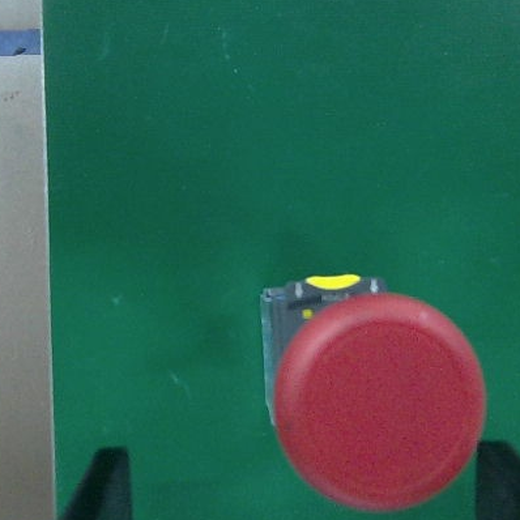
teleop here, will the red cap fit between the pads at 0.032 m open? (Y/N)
N
